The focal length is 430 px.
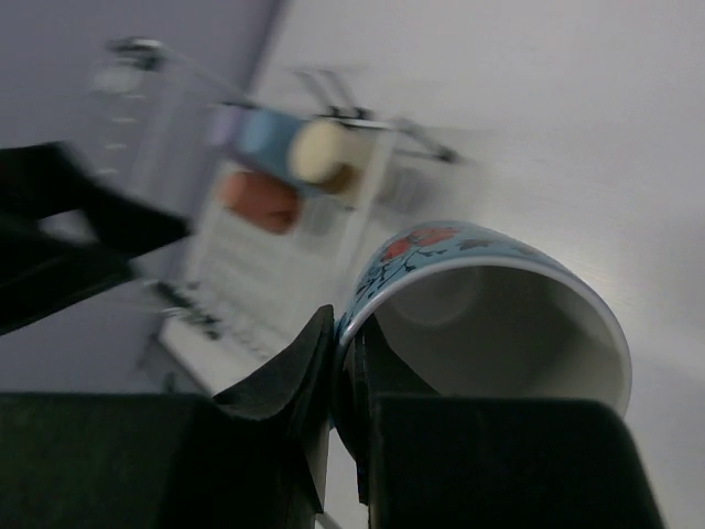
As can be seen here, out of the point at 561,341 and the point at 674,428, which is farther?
the point at 674,428

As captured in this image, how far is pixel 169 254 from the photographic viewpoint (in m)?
0.737

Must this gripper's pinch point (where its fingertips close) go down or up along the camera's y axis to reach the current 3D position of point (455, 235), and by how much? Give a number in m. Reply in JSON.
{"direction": "up", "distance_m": 0.027}

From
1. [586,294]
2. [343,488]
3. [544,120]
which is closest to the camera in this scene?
[343,488]

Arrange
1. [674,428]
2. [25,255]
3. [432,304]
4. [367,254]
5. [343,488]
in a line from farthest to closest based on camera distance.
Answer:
1. [367,254]
2. [674,428]
3. [25,255]
4. [432,304]
5. [343,488]

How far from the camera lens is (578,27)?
41.1cm

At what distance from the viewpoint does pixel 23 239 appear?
0.224 meters

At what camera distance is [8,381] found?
67.9 centimetres

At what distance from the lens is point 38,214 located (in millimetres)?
297

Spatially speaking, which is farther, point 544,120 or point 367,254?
point 367,254

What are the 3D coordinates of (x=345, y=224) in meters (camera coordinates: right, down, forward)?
(-0.020, -0.048, 0.551)

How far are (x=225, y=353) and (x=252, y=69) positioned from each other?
1.643ft

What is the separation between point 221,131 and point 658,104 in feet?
1.405

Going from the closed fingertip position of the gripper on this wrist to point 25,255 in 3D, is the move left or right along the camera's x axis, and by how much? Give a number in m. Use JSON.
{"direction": "left", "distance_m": 0.172}

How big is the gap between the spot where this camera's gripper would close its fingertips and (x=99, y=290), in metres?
0.164

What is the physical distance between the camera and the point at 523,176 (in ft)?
1.366

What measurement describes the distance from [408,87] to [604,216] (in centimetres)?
28.5

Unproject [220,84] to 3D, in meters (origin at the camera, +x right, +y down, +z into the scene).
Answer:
(-0.253, -0.320, 0.774)

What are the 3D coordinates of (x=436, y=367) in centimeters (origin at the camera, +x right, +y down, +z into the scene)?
(3.3, 4.6, 19.0)

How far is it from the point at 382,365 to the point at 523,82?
0.431 meters

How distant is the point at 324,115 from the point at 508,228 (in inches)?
13.01

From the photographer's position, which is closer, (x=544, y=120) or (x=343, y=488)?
(x=343, y=488)

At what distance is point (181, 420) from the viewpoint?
0.032m

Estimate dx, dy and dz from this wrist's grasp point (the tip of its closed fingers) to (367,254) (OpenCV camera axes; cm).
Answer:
(1.2, -2.8, 36.9)

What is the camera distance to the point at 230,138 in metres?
0.487

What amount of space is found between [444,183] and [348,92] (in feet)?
0.734

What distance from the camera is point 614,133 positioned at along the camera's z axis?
1.221ft
